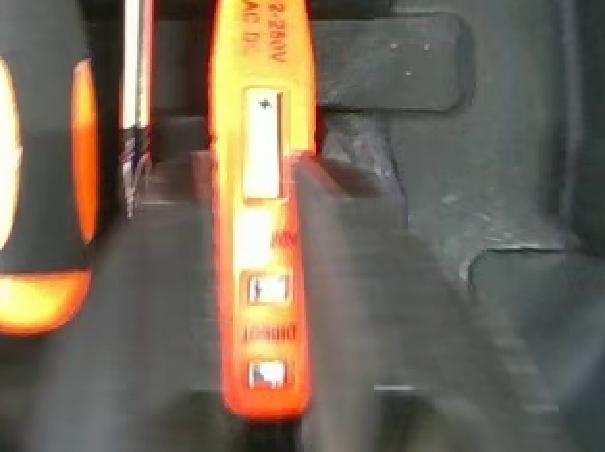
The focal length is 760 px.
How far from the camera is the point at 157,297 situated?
0.068 m

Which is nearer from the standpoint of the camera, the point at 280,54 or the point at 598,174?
the point at 280,54

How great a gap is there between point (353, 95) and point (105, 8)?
0.049m

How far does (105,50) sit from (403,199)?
0.197ft

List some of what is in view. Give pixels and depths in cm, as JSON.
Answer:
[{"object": "black-and-orange screwdriver", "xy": [24, 137], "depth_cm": 11.5}, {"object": "orange tester screwdriver", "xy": [259, 137], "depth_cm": 11.1}]

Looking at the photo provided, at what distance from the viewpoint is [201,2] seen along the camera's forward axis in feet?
0.426

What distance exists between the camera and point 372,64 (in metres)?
0.144

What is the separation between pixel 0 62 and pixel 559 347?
0.110 m

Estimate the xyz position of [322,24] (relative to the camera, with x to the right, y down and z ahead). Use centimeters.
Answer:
(0.4, -3.8, 14.2)

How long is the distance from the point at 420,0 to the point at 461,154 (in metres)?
0.030

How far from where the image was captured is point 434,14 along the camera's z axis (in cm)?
14.4

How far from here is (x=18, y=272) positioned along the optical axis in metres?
0.117

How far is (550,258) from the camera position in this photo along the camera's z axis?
0.489 feet

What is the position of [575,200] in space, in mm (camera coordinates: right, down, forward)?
(49, -5, 147)

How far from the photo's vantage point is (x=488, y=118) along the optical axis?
146 mm

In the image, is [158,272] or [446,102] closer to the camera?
[158,272]

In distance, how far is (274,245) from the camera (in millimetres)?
112

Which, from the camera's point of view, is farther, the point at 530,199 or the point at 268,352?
the point at 530,199
